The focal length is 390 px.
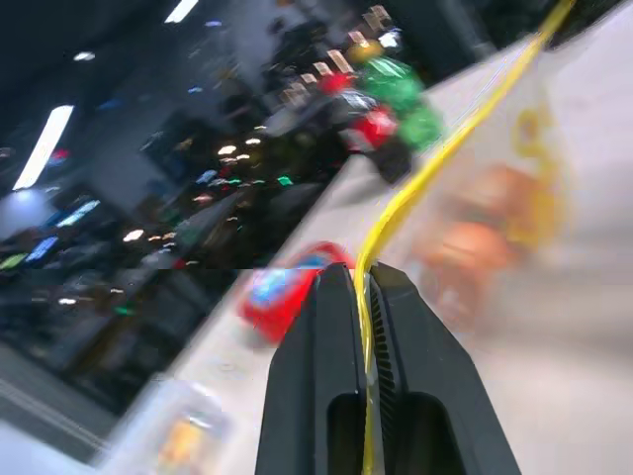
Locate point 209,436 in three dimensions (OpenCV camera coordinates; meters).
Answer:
(-0.091, 0.165, 0.331)

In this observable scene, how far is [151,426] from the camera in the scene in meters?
0.39

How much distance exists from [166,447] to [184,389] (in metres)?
0.05

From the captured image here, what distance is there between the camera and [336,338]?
6.9 cm

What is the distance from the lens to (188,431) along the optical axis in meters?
0.36

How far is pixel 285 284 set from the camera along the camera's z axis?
0.39 m

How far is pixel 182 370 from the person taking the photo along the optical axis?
1.656 feet

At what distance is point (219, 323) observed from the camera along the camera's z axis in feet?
1.79

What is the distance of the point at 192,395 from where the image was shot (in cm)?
38.8

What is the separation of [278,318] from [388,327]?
0.990 ft

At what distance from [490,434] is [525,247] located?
0.21 m

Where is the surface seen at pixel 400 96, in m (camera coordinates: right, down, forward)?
(0.097, -0.170, 0.457)

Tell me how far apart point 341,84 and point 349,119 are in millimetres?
42

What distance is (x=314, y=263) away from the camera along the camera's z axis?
374mm

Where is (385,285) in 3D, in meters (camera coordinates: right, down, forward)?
(0.014, 0.009, 0.082)

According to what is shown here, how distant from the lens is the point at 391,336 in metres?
0.07

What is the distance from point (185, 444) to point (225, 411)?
42 millimetres

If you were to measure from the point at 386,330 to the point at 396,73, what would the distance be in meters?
0.44
